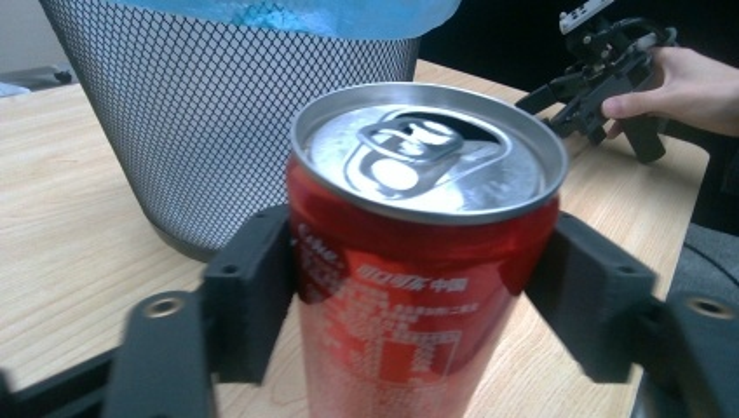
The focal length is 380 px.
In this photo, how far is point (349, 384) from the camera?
9.2cm

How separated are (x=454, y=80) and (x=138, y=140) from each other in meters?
0.468

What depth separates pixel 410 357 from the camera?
8.2 centimetres

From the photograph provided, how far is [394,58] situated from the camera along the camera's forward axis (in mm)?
195

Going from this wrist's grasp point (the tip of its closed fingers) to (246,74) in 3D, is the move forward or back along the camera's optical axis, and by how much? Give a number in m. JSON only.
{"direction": "forward", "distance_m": 0.049}

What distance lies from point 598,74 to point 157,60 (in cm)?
34.8

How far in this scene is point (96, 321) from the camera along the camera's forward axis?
204mm

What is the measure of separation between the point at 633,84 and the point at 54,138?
52.3 cm

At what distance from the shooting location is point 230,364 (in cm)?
7.4

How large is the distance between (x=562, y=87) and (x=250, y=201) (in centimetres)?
34.6

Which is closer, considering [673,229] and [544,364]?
[544,364]

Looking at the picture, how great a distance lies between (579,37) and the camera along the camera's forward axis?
334 mm

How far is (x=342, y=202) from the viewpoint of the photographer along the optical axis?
0.225 ft

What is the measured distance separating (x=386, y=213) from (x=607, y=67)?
1.186 feet

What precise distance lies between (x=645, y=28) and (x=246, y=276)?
0.398 m

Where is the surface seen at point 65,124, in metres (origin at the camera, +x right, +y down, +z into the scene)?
(-0.300, -0.084, 0.370)

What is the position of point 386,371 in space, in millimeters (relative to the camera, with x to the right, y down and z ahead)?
(4, 37, 85)

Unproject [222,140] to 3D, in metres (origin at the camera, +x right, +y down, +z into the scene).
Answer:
(-0.071, -0.033, 0.182)

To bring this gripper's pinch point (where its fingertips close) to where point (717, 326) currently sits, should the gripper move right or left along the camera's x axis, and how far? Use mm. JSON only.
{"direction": "right", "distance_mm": 46}

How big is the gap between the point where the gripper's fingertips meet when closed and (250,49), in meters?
0.104

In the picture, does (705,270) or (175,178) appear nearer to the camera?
(175,178)

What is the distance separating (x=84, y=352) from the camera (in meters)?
0.190

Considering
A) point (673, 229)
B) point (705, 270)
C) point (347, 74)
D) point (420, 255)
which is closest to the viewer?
point (420, 255)

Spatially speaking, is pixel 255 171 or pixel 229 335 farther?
pixel 255 171

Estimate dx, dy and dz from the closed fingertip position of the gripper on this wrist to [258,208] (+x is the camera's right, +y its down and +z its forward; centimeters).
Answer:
(-7.2, -0.8, 9.8)

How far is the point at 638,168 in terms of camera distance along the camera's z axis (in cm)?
38.5

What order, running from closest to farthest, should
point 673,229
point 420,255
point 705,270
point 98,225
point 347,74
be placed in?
point 420,255 → point 347,74 → point 98,225 → point 673,229 → point 705,270
